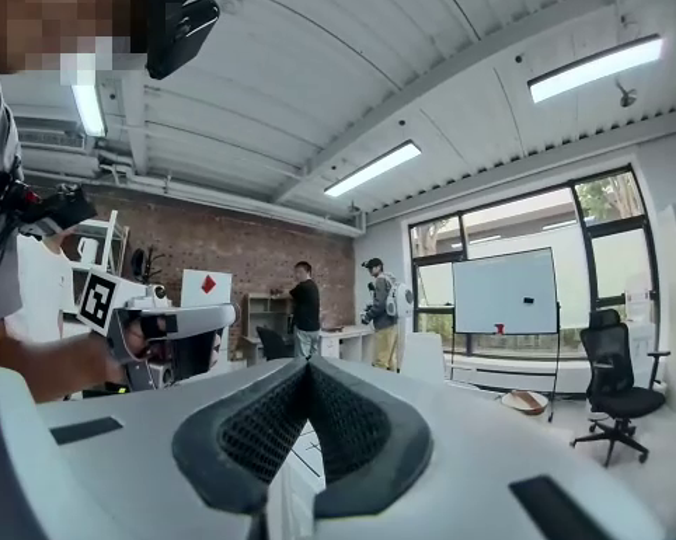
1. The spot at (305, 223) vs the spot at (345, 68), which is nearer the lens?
the spot at (345, 68)
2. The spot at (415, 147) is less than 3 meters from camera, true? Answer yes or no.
yes
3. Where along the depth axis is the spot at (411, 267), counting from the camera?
3.64 meters
